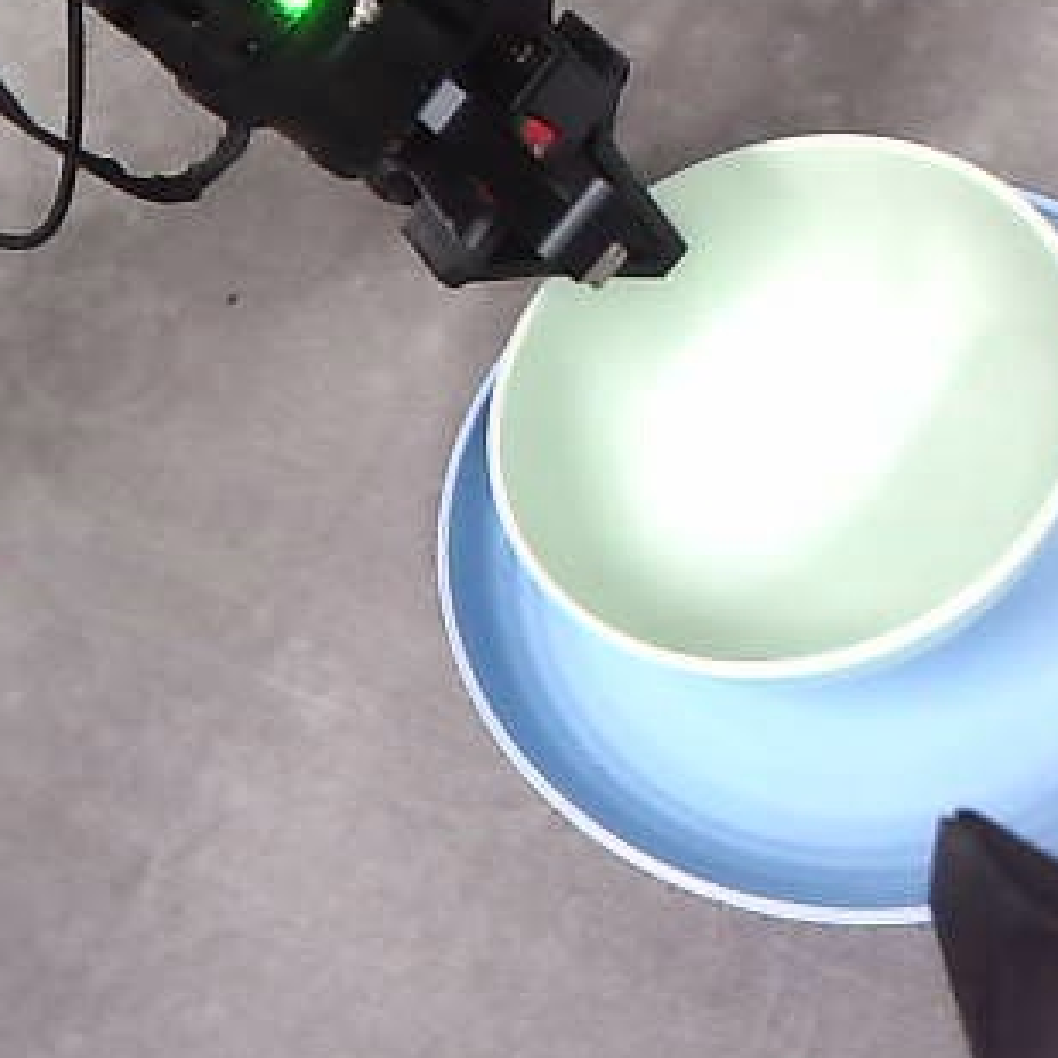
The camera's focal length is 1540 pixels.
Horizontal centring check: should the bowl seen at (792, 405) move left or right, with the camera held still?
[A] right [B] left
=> B
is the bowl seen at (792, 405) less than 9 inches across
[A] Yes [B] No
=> A
